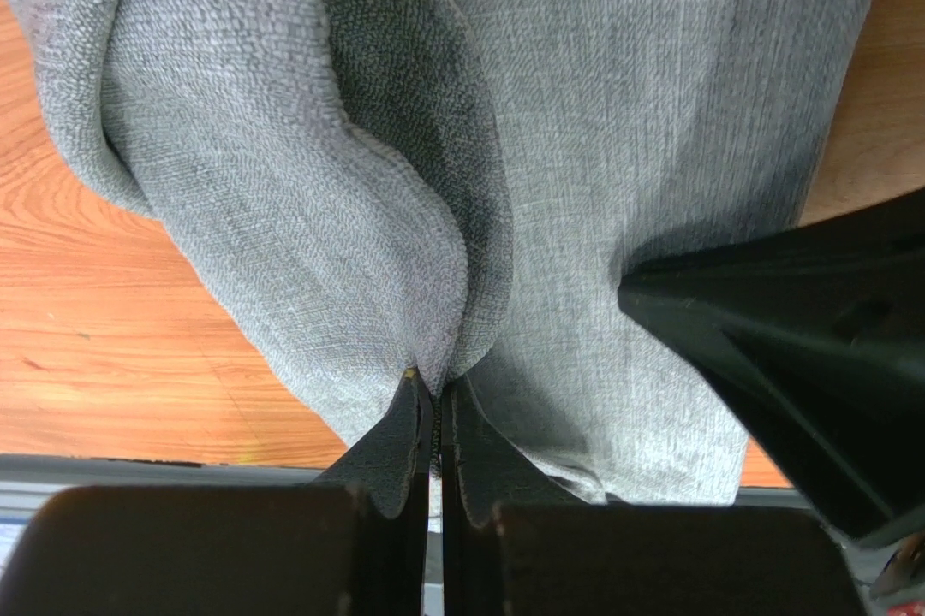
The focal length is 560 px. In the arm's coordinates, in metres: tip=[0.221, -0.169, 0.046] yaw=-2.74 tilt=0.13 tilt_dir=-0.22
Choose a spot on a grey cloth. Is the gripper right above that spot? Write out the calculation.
Grey cloth: pixel (412, 169)
Where the gripper would land: (451, 292)
Offset right in the picture ≈ -0.008 m
Offset up in the picture ≈ 0.056 m
Picture right, in the arm's axes = (cos(yaw), sin(yaw)) = (cos(-2.74), sin(-2.74)) = (-0.920, -0.391)
Picture up, in the arm's axes = (-sin(yaw), cos(yaw)) = (0.391, -0.920)
Move = offset right * picture right + offset up * picture up = -0.008 * (-0.920, -0.391) + 0.056 * (0.391, -0.920) = (0.029, -0.048) m
Goal = tip + move = (0.221, -0.169) + (0.029, -0.048) = (0.250, -0.217) m
Distance to move = sqrt(0.029^2 + (-0.048)^2) = 0.056 m
Lined up (within 0.02 m)? 0.056 >= 0.02, so no
